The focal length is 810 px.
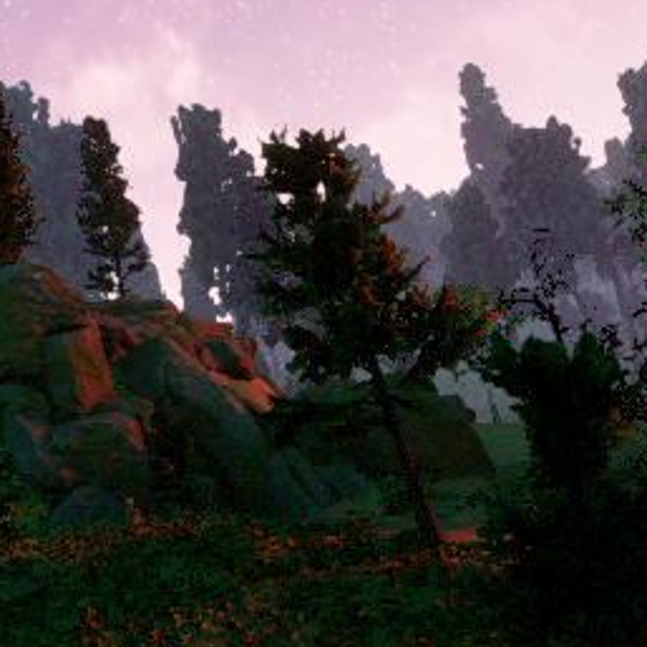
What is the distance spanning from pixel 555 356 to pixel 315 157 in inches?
603

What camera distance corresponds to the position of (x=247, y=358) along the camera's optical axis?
5339 centimetres

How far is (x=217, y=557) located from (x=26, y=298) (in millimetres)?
15707

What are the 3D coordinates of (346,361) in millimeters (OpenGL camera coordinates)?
(449, -821, -20616)

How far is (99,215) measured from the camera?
186ft

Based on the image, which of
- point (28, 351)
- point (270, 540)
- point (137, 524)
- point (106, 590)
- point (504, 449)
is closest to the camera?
point (106, 590)

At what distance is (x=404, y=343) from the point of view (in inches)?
803

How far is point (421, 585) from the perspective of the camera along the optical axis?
18991 millimetres

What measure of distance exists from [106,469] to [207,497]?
3.75 meters

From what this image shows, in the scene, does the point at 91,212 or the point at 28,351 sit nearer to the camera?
the point at 28,351

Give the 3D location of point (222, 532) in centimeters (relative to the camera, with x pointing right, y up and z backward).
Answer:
(-293, -564, -2303)

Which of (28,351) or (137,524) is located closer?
(137,524)

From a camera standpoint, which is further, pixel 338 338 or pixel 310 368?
pixel 310 368

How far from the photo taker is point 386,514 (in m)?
28.3

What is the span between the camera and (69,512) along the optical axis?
88.7 ft

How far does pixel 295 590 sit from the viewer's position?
61.2ft

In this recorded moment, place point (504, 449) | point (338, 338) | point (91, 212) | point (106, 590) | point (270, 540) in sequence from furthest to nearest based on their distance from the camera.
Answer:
1. point (91, 212)
2. point (504, 449)
3. point (270, 540)
4. point (338, 338)
5. point (106, 590)

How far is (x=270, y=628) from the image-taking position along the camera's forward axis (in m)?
17.1

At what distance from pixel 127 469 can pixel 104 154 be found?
33.9m

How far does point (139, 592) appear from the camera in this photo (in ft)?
60.5

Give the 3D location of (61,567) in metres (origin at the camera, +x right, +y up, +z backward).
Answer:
(-6.56, -5.90, -20.14)

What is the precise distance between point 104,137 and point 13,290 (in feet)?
98.5

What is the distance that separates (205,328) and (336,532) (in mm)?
29650
